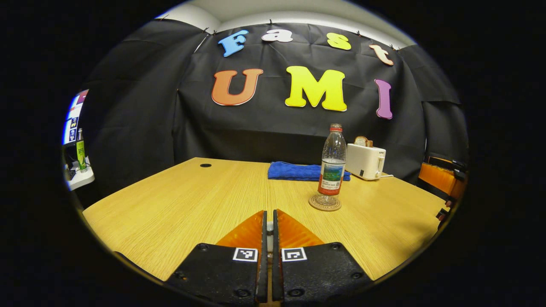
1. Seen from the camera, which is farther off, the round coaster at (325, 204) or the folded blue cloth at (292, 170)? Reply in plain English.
The folded blue cloth, it's more distant.
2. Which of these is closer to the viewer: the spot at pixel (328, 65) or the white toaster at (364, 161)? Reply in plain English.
Going with the white toaster at (364, 161).
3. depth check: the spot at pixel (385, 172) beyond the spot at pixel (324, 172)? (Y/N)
Y
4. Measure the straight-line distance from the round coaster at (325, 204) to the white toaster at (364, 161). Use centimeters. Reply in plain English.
Roughly 33.2 centimeters in a straight line.
